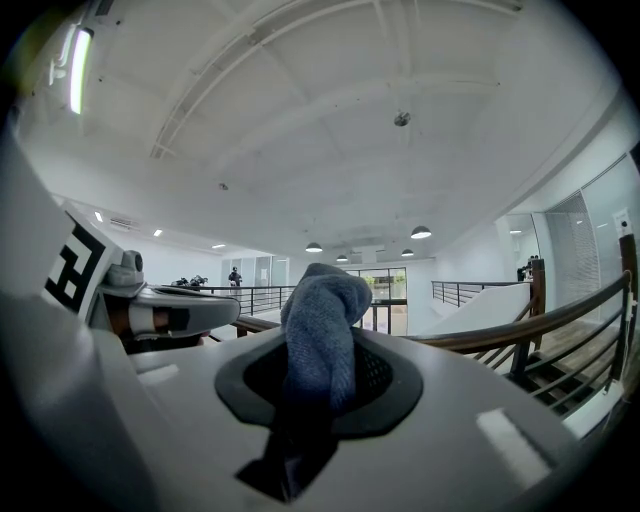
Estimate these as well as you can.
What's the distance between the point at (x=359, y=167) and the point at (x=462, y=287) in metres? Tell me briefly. It's about 4.45 m.
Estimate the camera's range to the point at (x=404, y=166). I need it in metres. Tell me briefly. Looks like 2.79 m.
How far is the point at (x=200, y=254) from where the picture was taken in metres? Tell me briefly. I'd say 6.63 m.
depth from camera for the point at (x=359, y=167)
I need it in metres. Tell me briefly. About 2.98 m.
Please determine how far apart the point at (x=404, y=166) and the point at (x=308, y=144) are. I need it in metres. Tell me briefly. About 2.05 m.
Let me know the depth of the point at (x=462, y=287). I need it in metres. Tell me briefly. Estimated at 3.52 m.
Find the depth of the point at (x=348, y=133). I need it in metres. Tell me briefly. Approximately 2.24 m.
